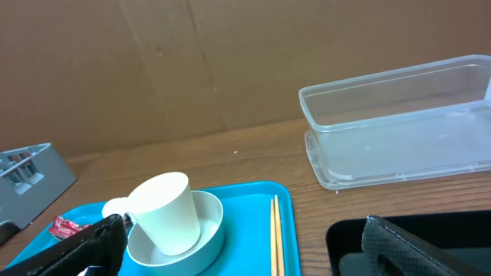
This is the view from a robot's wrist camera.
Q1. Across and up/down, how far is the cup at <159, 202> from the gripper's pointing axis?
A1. left by 97 millimeters and down by 116 millimeters

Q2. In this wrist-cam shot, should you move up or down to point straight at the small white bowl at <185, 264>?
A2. down

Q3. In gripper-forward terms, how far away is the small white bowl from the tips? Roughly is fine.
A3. 114 millimeters

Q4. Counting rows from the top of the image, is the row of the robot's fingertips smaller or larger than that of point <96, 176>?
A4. larger

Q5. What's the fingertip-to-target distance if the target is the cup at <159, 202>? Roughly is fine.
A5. 217 millimeters

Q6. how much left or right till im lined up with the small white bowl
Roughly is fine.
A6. left by 63 millimeters

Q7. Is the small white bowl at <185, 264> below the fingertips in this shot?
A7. yes

